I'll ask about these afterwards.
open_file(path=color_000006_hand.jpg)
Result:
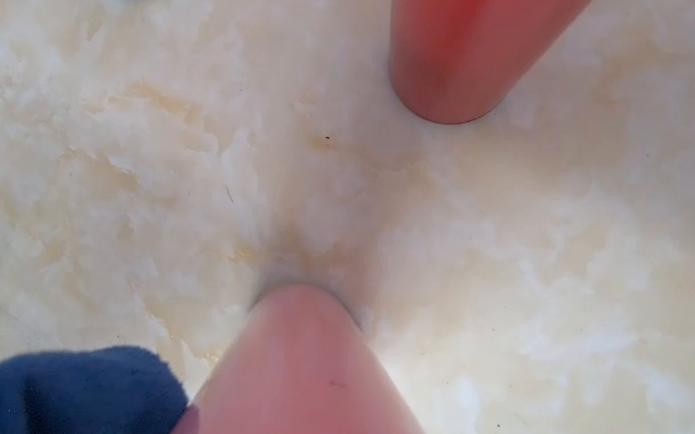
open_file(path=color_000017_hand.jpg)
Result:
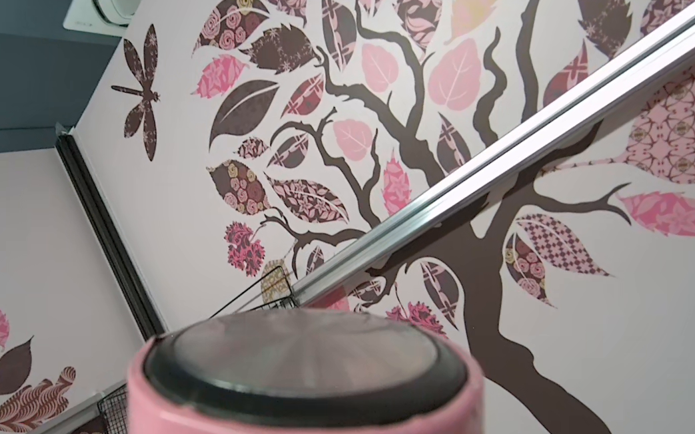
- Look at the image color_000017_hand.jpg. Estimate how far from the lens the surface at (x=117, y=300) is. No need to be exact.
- 32 inches.
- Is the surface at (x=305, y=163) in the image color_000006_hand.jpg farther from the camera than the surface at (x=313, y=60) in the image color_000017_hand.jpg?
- No.
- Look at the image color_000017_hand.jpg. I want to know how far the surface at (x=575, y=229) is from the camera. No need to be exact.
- 19 inches.
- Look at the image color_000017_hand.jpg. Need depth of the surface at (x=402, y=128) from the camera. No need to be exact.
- 22 inches.
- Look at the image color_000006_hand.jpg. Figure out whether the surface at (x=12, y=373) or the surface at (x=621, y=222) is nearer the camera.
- The surface at (x=12, y=373).
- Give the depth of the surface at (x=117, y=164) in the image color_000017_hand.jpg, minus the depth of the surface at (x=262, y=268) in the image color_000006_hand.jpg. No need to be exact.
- 22 inches.
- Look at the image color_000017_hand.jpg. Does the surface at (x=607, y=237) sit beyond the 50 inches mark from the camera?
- No.
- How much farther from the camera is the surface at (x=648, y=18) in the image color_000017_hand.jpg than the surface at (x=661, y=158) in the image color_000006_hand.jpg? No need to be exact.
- 7 inches.
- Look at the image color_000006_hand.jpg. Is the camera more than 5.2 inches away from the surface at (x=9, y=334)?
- Yes.
